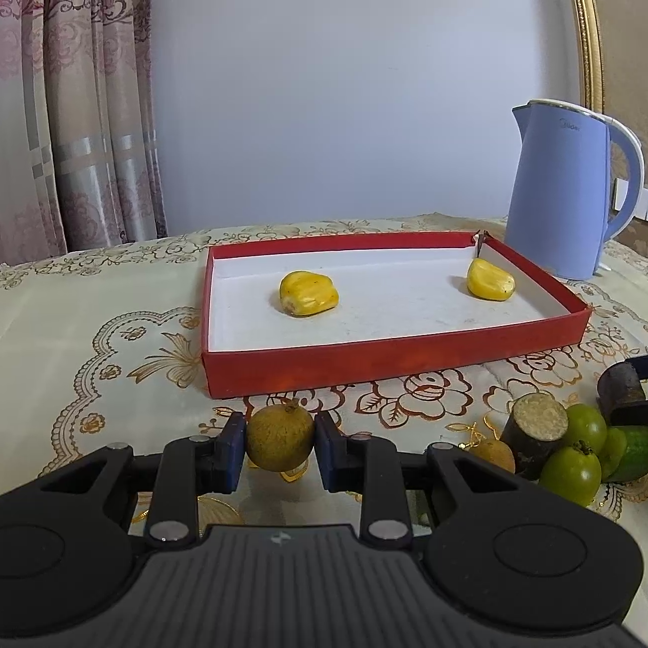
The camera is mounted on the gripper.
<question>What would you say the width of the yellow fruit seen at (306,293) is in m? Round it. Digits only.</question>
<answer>0.05</answer>
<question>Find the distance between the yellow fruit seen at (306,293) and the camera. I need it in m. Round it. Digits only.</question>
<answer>0.29</answer>
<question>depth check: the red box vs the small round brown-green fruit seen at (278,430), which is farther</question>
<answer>red box</answer>
